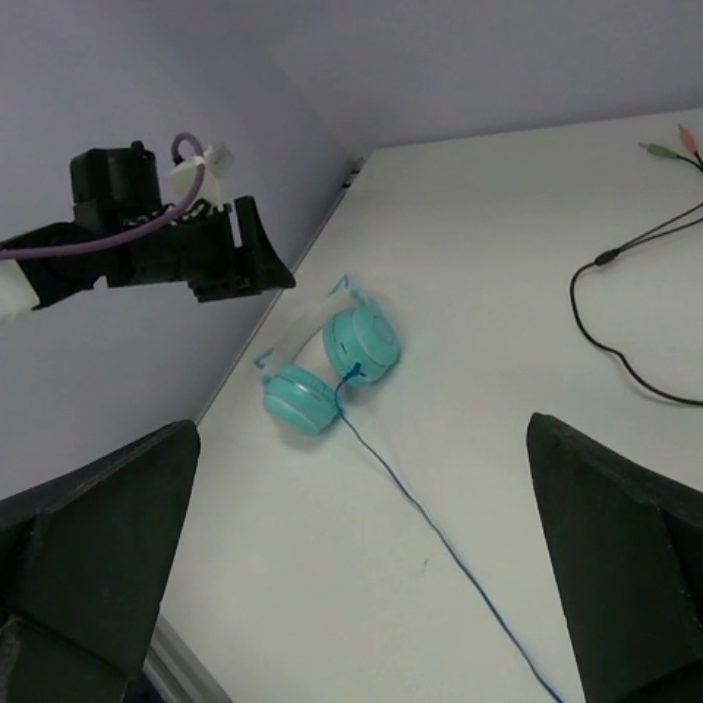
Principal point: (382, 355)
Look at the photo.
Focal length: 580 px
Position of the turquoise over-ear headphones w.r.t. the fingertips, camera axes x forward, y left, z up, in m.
(0.427, 0.019, 0.039)
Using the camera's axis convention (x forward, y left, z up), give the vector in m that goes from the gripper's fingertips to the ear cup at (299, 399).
(0.435, 0.078, -0.024)
